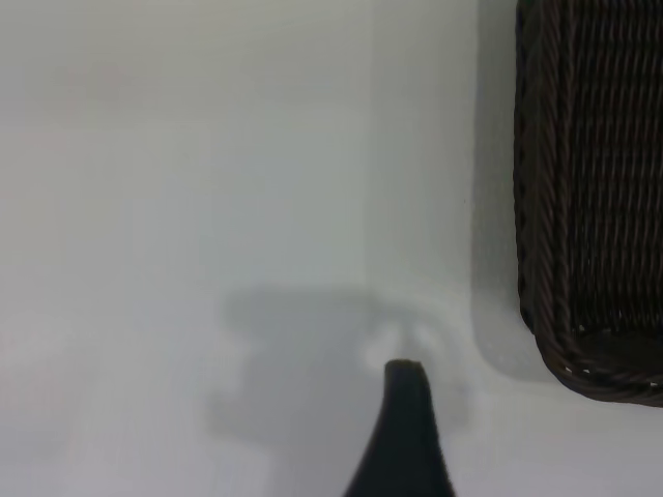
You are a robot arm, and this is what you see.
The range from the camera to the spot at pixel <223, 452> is 40 centimetres.
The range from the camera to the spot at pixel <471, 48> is 44 centimetres.
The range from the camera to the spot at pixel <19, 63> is 44 centimetres.
